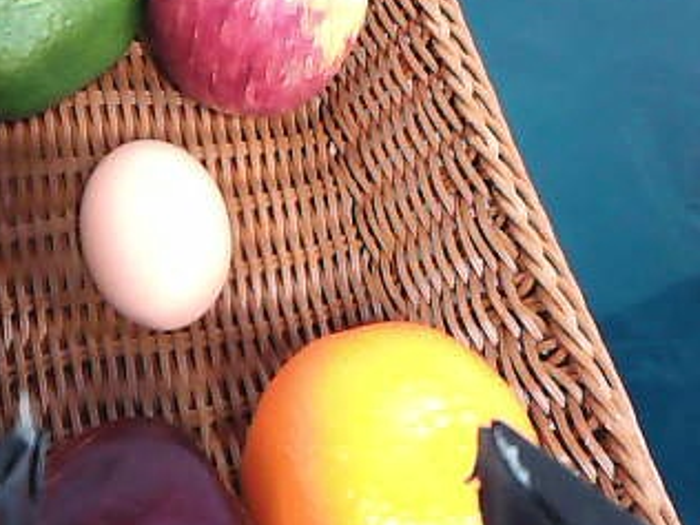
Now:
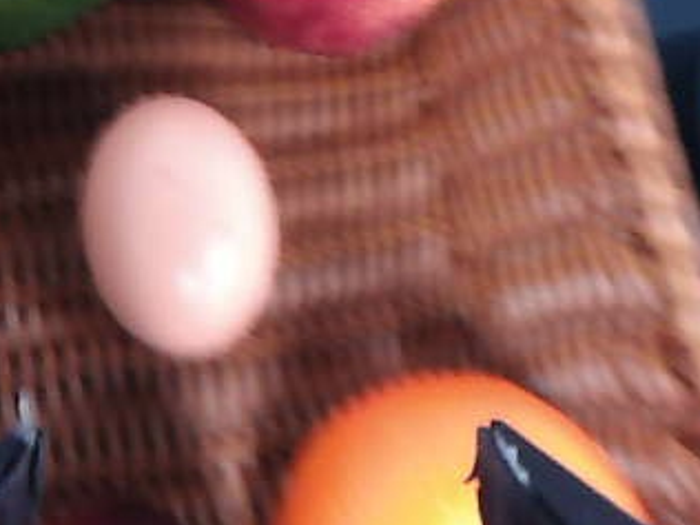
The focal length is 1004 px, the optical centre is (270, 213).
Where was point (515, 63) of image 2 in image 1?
[395, 113]
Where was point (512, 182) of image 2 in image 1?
[402, 197]
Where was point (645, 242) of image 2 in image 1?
[502, 221]
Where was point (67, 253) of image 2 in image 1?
[66, 271]
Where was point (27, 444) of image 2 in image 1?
on the gripper
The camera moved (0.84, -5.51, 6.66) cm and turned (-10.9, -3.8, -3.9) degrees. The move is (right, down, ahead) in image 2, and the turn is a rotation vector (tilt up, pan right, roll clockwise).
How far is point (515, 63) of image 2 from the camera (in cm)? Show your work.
Same point in image 1: (395, 113)
Lens distortion: small
With the camera's turn undone = (395, 113) rotated by (10.9, 3.8, 3.9) degrees = (483, -77)
Disparity in y = -77 - 63 = -140 px
Pixels from centre = -77 - 213 = -290 px
Depth = (focal length * move down - pixels from centre * move ahead) / disparity = (1004 * (-5.51) - (-290) * 6.66) / (-140) = (-5532.04 - (-1931.4)) / (-140) = -3600.64 / (-140) = 25.7 cm
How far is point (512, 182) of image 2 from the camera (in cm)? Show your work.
Same point in image 1: (402, 197)
Lens distortion: small
With the camera's turn undone = (402, 197) rotated by (10.9, 3.8, 3.9) degrees = (482, 14)
Disparity in y = 14 - 182 = -168 px
Pixels from centre = 14 - 213 = -199 px
Depth = (focal length * move down - pixels from centre * move ahead) / disparity = (1004 * (-5.51) - (-199) * 6.66) / (-168) = (-5532.04 - (-1325.34)) / (-168) = -4206.7 / (-168) = 25.0 cm
